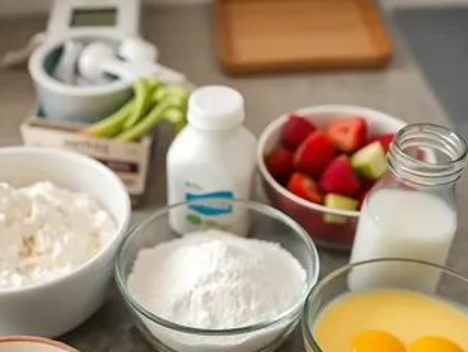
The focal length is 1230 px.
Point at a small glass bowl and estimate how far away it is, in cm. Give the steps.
Location: (246, 225)
Edge pixels: (124, 299), (316, 252)
Size in pixels = √((316 - 124)² + (299 - 252)²) = 198 px
True size ≈ 12.1 cm
Depth = focal length × true size / size in pixels = 1230 × 12.1 / 198 = 75.2 cm
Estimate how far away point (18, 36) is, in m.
1.01
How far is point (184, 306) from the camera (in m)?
0.71
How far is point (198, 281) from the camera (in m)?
0.72
